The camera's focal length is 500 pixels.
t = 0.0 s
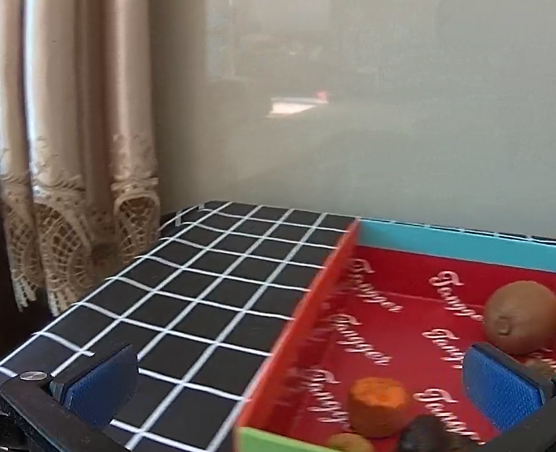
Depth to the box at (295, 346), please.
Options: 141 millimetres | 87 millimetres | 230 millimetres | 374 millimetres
230 millimetres
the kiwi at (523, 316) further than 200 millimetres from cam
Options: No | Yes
Yes
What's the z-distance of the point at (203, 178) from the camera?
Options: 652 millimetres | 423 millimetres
652 millimetres
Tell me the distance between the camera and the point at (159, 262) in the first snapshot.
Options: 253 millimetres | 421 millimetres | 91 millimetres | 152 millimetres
421 millimetres
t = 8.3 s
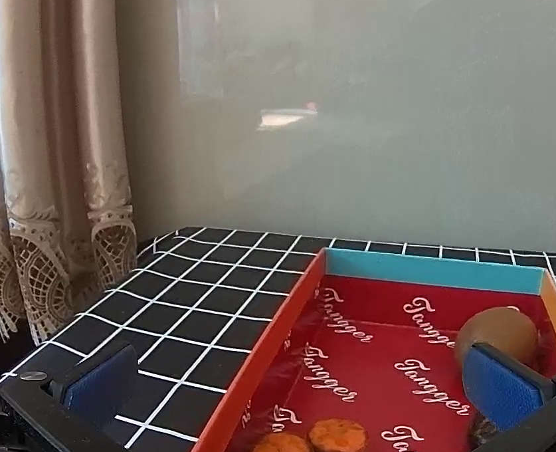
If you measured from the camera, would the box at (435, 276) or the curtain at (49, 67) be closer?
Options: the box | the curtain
the box
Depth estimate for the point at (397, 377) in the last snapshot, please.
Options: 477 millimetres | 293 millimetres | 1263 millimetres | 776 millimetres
293 millimetres
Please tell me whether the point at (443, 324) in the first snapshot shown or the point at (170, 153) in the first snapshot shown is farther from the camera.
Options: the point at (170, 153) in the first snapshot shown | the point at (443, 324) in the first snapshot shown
the point at (170, 153) in the first snapshot shown
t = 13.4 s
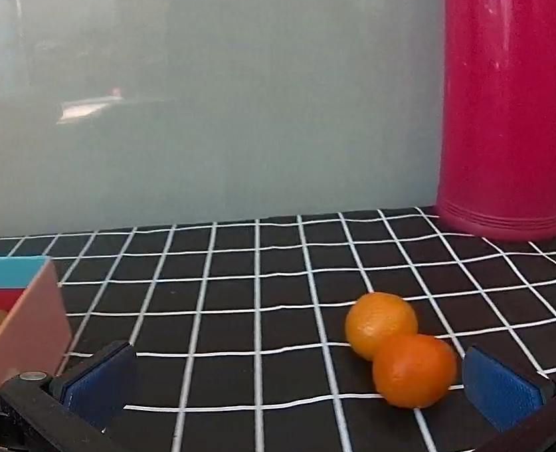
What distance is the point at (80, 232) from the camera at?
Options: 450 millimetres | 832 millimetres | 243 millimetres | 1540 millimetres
450 millimetres
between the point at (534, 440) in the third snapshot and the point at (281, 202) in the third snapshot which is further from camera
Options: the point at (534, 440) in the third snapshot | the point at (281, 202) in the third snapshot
the point at (281, 202) in the third snapshot
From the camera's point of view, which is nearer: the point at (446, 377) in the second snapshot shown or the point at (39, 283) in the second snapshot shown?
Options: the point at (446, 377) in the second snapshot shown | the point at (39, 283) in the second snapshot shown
the point at (446, 377) in the second snapshot shown
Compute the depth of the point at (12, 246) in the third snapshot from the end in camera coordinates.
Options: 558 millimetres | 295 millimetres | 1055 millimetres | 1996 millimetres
558 millimetres
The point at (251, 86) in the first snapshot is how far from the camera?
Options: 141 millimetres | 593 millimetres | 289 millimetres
593 millimetres
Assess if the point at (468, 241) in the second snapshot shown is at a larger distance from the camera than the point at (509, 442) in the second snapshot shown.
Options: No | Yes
Yes
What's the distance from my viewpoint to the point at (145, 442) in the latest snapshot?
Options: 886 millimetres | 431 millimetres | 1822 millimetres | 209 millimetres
209 millimetres
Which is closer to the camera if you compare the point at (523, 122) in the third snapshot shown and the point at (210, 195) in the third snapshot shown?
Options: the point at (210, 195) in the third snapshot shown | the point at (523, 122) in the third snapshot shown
the point at (523, 122) in the third snapshot shown
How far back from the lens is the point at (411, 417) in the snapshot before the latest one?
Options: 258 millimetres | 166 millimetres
258 millimetres
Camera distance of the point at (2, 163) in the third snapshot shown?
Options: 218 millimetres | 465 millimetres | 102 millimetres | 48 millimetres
465 millimetres
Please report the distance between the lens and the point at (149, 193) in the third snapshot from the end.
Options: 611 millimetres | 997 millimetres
611 millimetres
